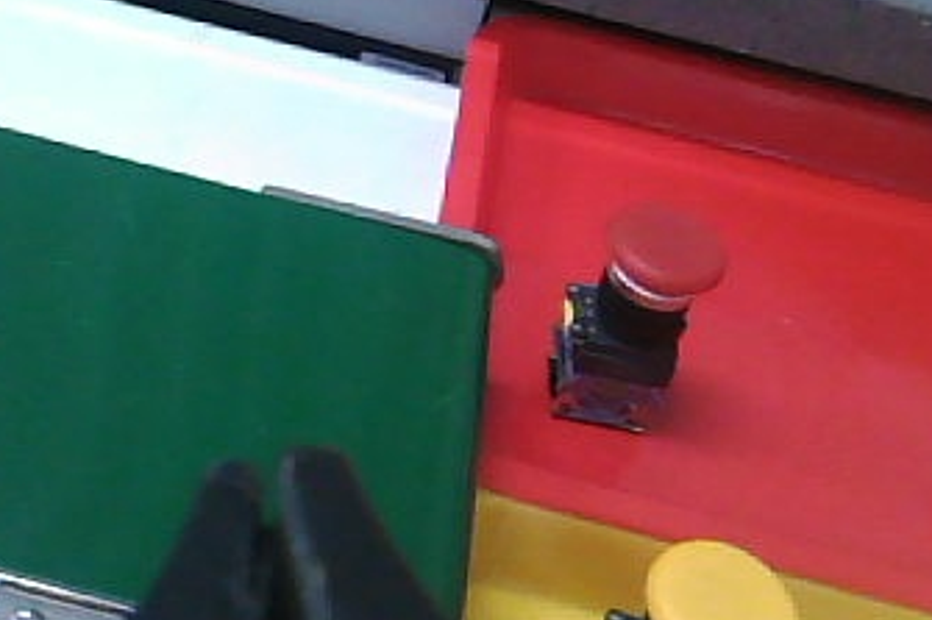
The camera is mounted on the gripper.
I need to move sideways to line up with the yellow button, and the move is four inches right.
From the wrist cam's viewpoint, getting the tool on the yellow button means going down.
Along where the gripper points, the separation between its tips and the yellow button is seven inches.
